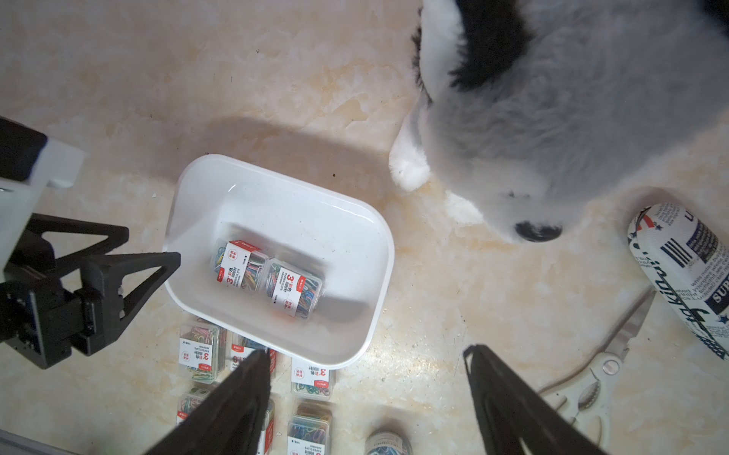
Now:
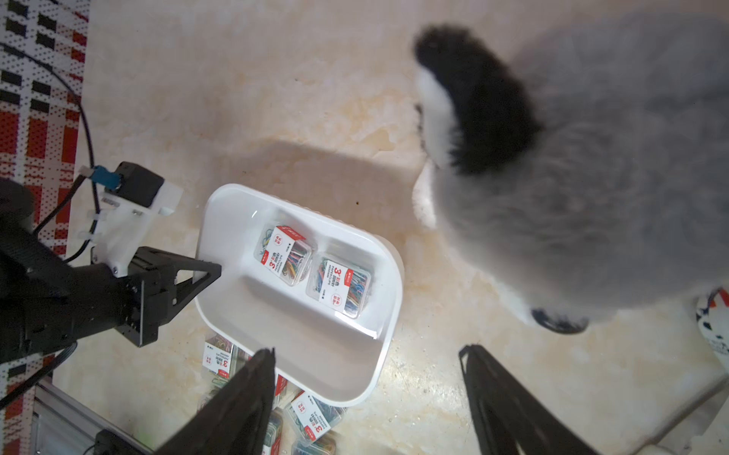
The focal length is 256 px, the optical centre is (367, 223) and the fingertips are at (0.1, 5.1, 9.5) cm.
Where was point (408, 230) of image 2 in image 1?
[387, 197]
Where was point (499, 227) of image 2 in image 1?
[499, 131]
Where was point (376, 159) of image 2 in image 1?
[349, 130]
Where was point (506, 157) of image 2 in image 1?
[504, 66]
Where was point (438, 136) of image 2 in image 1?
[438, 60]
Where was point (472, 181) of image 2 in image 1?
[473, 94]
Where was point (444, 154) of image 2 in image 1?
[441, 79]
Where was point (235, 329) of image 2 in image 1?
[217, 312]
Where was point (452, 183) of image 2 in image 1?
[452, 102]
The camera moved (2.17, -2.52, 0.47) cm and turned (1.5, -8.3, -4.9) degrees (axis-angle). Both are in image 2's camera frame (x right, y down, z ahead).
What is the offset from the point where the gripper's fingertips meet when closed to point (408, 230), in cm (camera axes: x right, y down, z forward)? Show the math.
Match in image 1: (387, 197)
Lens distortion: small, but non-square pixels can throw off triangulation
Estimated depth: about 29.5 cm
Right of the camera = (x - centre x) * depth / focal length = (408 - 367) * 29.5 / 256 = 4.7 cm
Down from the camera = (y - centre y) * depth / focal length = (230 - 223) * 29.5 / 256 = 0.8 cm
From the fingertips = (right, down, depth) - fingertips = (4.7, 0.8, 29.5) - (0.1, 5.1, 9.5) = (4.6, -4.3, 20.0) cm
If I closed now, would that point be between the fingertips? no
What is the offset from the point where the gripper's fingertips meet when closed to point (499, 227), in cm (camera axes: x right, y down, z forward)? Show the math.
Match in image 1: (499, 131)
Lens distortion: small, but non-square pixels can throw off triangulation
Estimated depth: about 8.2 cm
Right of the camera = (x - centre x) * depth / focal length = (499 - 367) * 8.2 / 256 = 4.2 cm
Down from the camera = (y - centre y) * depth / focal length = (227 - 223) * 8.2 / 256 = 0.1 cm
From the fingertips = (right, down, depth) - fingertips = (4.2, 0.1, 8.2) - (0.1, 5.1, 9.5) = (4.1, -5.0, -1.3) cm
If I closed now, would that point be between the fingertips? no
